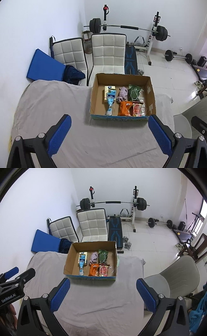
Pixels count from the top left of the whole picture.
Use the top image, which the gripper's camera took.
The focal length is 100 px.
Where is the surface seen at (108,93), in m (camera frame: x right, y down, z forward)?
(0.029, 0.055, 0.522)

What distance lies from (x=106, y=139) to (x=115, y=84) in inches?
13.65

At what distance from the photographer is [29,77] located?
652 millimetres

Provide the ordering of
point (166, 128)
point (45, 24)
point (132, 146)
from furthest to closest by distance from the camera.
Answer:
point (45, 24)
point (132, 146)
point (166, 128)

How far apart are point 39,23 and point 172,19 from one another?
2.344 metres

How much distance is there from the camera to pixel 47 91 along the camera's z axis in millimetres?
624

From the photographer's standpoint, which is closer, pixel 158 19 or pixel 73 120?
pixel 73 120

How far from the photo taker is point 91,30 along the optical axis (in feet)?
5.148

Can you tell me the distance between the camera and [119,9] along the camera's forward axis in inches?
58.20

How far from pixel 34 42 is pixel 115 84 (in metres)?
0.831

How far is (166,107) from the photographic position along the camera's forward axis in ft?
1.711

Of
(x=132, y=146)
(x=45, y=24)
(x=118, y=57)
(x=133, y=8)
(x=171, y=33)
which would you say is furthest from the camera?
(x=171, y=33)

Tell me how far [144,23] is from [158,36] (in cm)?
43.7

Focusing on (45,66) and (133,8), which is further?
(133,8)

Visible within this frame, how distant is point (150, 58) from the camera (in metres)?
1.952

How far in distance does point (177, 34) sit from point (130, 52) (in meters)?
1.362

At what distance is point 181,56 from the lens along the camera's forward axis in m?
1.968

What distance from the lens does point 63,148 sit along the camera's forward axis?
40.4 centimetres

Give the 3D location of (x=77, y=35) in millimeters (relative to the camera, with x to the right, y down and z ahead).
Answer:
(-500, -909, 1591)

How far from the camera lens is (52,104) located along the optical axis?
570mm

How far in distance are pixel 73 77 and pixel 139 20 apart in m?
1.733

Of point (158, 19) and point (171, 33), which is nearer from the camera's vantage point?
point (158, 19)

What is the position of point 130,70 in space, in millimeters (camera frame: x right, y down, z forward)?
(449, -225, 1532)
